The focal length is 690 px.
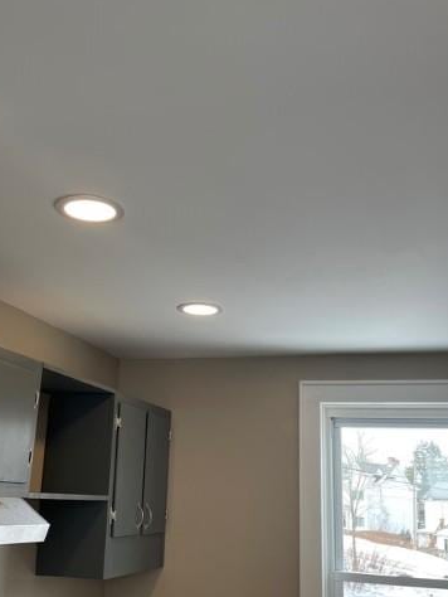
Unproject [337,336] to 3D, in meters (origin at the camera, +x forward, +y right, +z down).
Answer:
(3.13, 0.51, 0.17)

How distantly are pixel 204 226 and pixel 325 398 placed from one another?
1772mm

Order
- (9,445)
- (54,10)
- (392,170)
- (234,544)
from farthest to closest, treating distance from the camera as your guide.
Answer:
(234,544)
(9,445)
(392,170)
(54,10)

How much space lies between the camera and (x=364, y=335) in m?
3.09

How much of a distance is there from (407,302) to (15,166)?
1.56 metres

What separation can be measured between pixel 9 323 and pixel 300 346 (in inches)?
54.4

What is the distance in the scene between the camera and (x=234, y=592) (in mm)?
3320

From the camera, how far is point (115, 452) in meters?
2.92

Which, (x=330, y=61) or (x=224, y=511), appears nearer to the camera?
(x=330, y=61)

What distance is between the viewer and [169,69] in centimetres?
124

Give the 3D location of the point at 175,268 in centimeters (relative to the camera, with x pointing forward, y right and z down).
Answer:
(228, -16, -10)

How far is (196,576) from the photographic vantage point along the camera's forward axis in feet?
11.1

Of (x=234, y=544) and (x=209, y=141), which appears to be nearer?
(x=209, y=141)

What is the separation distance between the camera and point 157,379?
3694 millimetres

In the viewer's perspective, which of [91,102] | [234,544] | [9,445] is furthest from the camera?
[234,544]

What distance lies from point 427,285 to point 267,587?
69.3 inches

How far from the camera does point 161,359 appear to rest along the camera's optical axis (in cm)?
371

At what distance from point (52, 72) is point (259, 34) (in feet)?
1.26

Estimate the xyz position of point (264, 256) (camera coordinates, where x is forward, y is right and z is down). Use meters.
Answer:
(2.16, 0.13, -0.13)

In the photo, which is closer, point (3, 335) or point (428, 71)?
point (428, 71)

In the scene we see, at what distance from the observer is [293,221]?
1887 mm

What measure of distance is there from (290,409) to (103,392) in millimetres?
1031

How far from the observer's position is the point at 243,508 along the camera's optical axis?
3.42 meters
